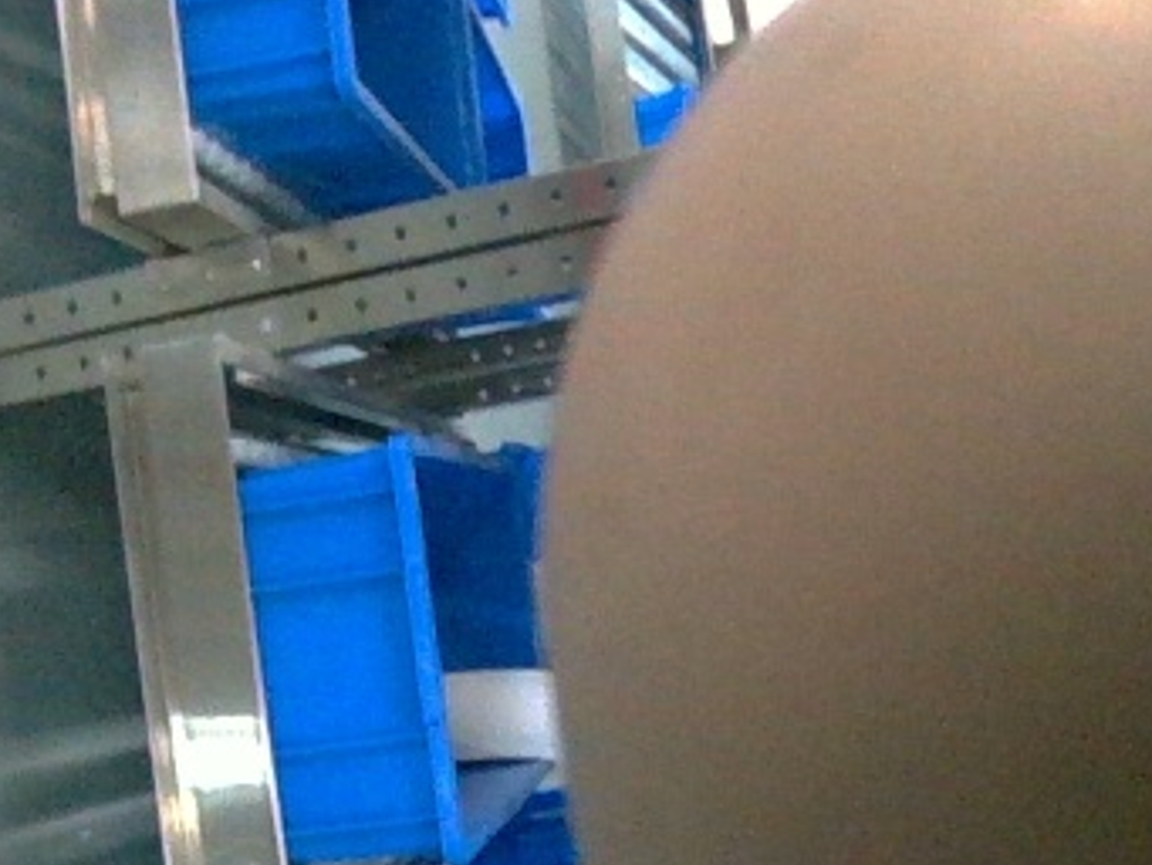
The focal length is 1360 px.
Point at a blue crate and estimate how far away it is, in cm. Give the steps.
Pixel: (396, 549)
Endpoints: (389, 444), (398, 853)
Size in pixels = √((398 - 389)² + (853 - 444)²) = 409 px
Physical size ≈ 32.8 cm
Depth = focal length × physical size / size in pixels = 1360 × 32.8 / 409 = 109.1 cm
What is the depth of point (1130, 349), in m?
0.05
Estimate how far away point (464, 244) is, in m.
1.20
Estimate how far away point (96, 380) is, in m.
1.24
